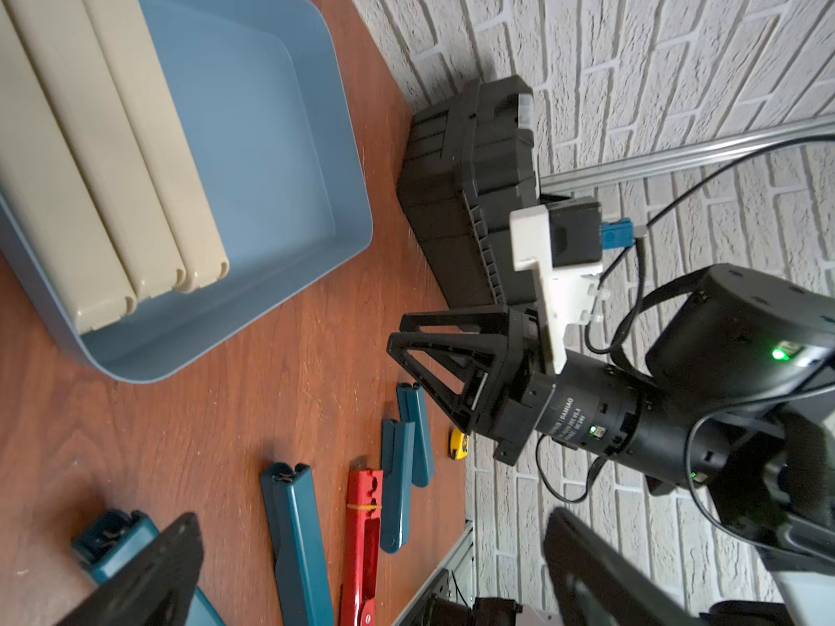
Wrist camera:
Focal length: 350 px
[INFO] Image-frame vertical shift to point the jaws at the shallow light blue plastic tray at [247, 57]: up
[INFO] tool tip to the shallow light blue plastic tray at [247, 57] along axis: 0.27 m
[INFO] L/R of the shallow light blue plastic tray at [247, 57] w.r.t. gripper: left
